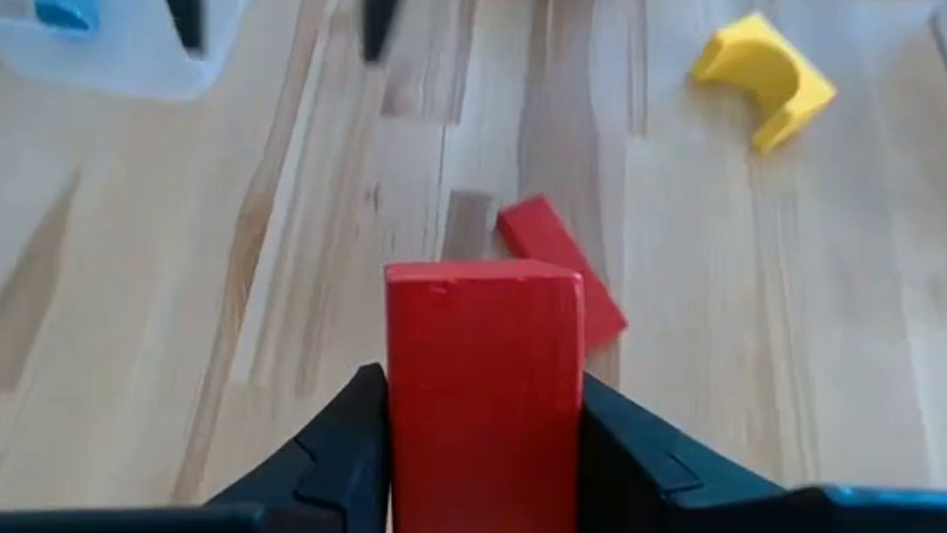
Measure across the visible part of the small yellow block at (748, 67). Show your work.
True size ≈ 6.4 cm
Edges: (717, 32), (801, 125)
Size in the image = √((801 - 717)² + (125 - 32)²) = 125 px
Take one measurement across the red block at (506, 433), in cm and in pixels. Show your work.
True size ≈ 2.8 cm
Edges: (392, 433), (577, 433)
Size in the image = 577 - 392 = 185 px
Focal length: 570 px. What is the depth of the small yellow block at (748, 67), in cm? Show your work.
Depth = focal length × true size / size in the image = 570 × 6.4 / 125 = 29.2 cm
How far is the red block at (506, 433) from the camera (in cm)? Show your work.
Depth = focal length × true size / size in the image = 570 × 2.8 / 185 = 8.6 cm
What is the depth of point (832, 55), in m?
0.320
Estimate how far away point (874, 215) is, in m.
0.285
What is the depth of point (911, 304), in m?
0.268
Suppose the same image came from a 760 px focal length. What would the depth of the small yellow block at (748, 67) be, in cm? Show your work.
Depth = focal length × true size / size in the image = 760 × 6.4 / 125 = 38.9 cm
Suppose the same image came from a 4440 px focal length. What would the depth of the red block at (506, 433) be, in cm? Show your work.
Depth = focal length × true size / size in the image = 4440 × 2.8 / 185 = 67.2 cm
